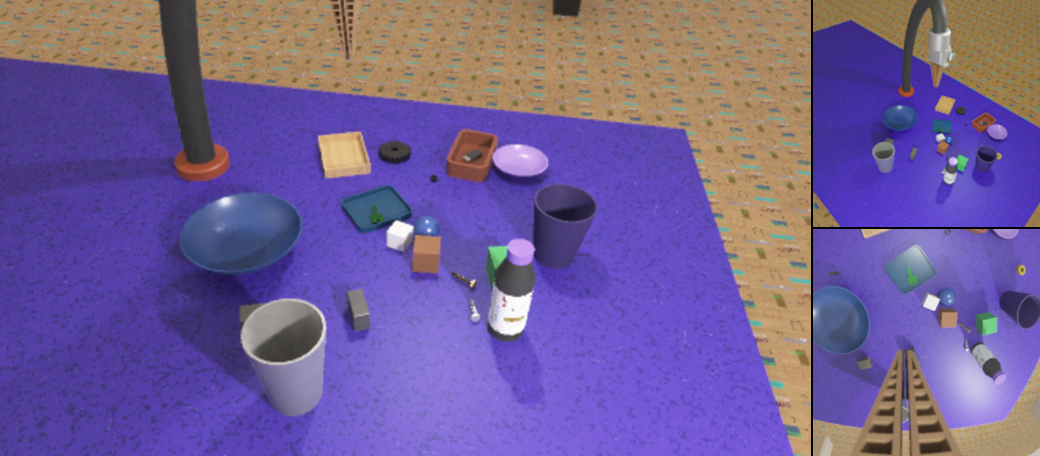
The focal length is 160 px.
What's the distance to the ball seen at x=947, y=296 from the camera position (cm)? Maybe 34.5 cm.
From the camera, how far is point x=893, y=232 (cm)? Roughly 29.4 cm.
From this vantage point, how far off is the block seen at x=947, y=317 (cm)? The depth is 37.1 cm.
